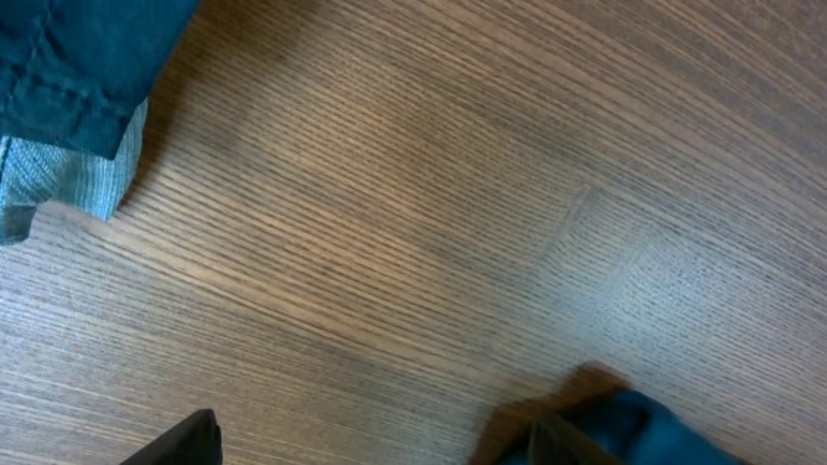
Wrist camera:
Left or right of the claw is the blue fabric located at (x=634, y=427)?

right

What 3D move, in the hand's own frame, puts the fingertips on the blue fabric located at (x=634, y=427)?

right: 11.5 centimetres, down: 8.6 centimetres and forward: 8.8 centimetres

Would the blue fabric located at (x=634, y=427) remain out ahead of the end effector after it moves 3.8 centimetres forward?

yes

